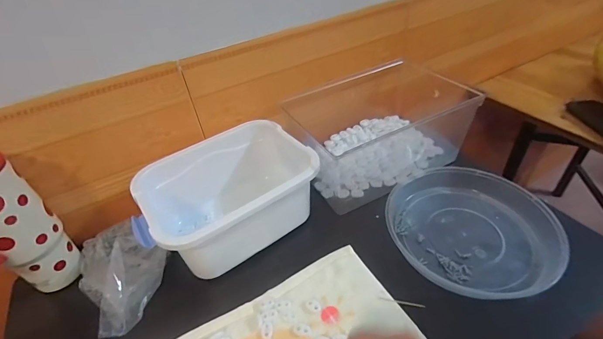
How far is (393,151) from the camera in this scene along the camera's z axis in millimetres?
633

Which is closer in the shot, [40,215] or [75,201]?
[40,215]

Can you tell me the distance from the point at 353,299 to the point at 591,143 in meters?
0.633

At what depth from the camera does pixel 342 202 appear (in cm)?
57.2

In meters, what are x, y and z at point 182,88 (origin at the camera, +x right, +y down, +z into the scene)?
(-0.188, -0.129, 0.508)

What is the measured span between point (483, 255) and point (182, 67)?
1.736 feet

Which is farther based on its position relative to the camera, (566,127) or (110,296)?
(566,127)

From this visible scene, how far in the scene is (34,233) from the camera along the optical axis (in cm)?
43.1

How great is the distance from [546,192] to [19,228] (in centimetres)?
200.7

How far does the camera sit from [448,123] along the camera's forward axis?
2.049ft

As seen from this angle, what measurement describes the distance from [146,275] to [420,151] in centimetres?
51.9

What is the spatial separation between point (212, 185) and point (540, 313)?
806 mm

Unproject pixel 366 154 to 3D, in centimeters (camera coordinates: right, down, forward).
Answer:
(12.9, -3.1, 63.7)

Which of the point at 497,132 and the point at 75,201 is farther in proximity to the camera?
the point at 497,132

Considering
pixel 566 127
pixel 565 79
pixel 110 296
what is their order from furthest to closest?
pixel 565 79 > pixel 566 127 > pixel 110 296

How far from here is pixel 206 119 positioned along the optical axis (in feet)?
1.829

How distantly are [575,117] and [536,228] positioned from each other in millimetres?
429

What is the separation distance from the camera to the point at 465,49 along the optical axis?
966 mm

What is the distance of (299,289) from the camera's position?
446mm

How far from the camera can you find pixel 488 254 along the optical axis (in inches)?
18.51

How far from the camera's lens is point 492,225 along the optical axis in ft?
1.671

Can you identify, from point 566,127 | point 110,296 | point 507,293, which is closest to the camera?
point 110,296

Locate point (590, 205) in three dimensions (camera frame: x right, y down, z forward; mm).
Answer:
(1275, 157, 1419)
